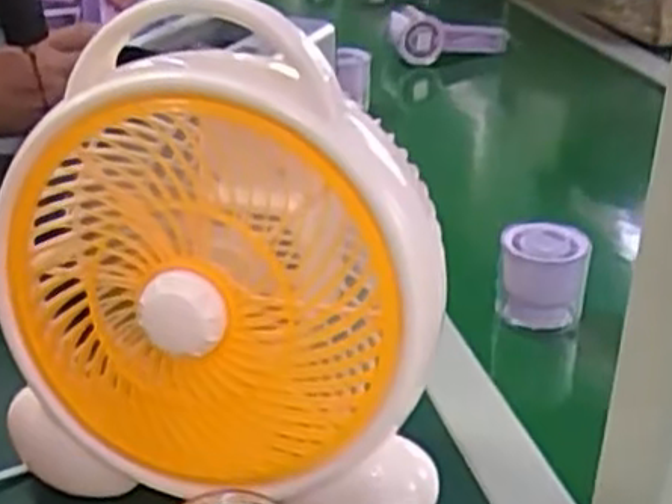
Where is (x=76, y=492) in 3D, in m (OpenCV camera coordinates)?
(-0.134, 0.125, 0.509)

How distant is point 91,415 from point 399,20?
2.682 feet

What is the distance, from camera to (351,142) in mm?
395

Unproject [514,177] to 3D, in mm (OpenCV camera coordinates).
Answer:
(334, -140, 1843)

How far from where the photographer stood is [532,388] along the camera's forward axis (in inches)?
26.77

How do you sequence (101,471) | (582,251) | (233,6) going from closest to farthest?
1. (233,6)
2. (101,471)
3. (582,251)

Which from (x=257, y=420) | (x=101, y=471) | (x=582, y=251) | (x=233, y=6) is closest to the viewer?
(x=233, y=6)

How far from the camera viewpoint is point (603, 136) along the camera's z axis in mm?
1509

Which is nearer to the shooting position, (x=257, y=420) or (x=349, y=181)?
(x=349, y=181)

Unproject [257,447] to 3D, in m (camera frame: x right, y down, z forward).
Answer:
(-0.037, 0.091, 0.459)

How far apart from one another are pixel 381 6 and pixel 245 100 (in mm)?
1256

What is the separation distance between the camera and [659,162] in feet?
1.116

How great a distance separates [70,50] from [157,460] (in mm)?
566

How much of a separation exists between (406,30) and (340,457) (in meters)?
0.807

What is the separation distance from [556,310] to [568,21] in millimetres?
678

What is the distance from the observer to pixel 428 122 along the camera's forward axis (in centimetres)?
127.9

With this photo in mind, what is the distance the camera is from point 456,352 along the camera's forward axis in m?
0.571

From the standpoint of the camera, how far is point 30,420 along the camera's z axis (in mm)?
498

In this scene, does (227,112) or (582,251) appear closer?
(227,112)

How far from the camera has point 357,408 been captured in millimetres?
438

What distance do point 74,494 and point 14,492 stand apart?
3.1 cm

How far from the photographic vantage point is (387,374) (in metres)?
0.431

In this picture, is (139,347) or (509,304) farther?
(509,304)
